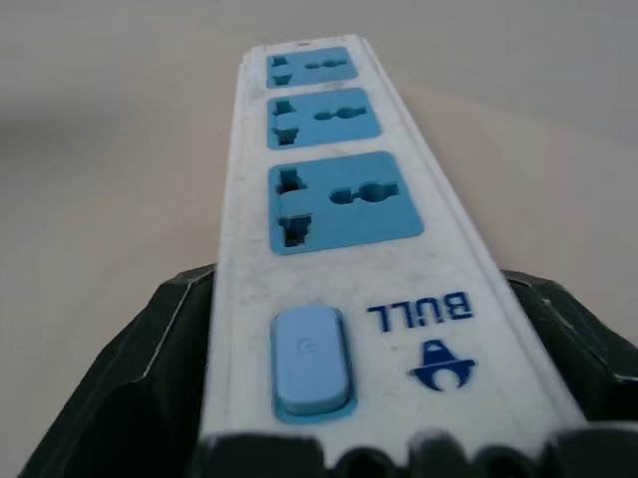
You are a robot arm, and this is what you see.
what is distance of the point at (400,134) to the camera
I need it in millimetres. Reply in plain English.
Seen from the camera, the point at (400,134) lies at a depth of 109 mm.
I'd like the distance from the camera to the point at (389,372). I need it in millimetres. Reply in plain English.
The point at (389,372) lies at roughly 64 mm from the camera.
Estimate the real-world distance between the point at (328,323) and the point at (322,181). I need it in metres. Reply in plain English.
Taking depth into account, the point at (328,323) and the point at (322,181) are 0.039 m apart.
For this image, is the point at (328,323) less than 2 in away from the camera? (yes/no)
no
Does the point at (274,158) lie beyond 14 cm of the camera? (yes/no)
no
